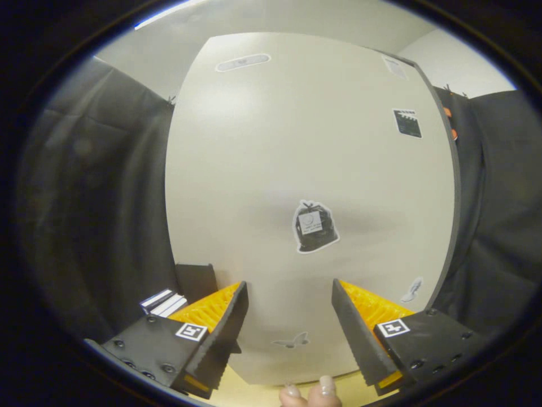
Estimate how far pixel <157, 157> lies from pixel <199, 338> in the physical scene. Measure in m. about 0.849 m
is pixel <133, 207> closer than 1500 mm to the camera yes
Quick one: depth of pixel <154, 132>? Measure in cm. about 66.9 cm
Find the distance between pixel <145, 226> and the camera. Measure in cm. about 63.8 cm
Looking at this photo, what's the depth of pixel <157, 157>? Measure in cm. about 69.2 cm
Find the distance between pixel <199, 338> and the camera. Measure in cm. about 5.8 cm
